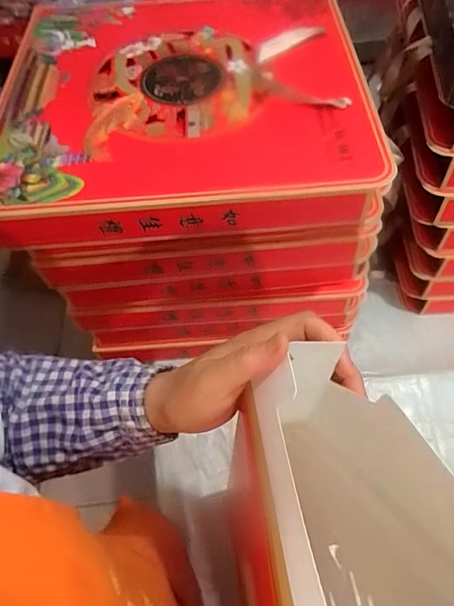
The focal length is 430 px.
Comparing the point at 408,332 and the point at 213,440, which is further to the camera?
the point at 408,332

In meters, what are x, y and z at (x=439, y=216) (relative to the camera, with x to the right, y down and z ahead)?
(0.312, -0.128, 0.606)

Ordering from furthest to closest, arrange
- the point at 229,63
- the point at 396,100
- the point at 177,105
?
1. the point at 396,100
2. the point at 229,63
3. the point at 177,105

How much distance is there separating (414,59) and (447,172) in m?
0.164

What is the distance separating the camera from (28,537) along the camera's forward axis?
9.07 inches

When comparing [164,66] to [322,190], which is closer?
[322,190]

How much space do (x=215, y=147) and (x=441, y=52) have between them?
339mm

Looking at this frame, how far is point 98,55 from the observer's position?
1.945ft

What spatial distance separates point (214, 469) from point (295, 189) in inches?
18.34

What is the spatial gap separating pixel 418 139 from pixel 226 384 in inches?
20.39

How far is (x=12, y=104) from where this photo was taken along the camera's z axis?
0.534 metres

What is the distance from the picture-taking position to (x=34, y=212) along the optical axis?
453 mm

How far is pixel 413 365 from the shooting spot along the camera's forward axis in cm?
75.7

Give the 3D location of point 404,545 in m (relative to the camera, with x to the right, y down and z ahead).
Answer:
(0.127, 0.170, 0.304)

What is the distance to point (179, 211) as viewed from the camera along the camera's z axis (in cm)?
45.4

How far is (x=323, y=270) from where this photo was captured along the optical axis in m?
0.606

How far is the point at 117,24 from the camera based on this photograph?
24.25 inches

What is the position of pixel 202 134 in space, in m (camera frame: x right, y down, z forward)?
(-0.027, -0.198, 0.497)

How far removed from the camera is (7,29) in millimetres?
1047

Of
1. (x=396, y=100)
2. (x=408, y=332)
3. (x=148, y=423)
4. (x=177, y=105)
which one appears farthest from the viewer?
(x=408, y=332)

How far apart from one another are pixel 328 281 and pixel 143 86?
36.7 cm

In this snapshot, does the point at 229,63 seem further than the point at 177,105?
Yes

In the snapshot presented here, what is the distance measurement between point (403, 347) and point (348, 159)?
44.2 cm
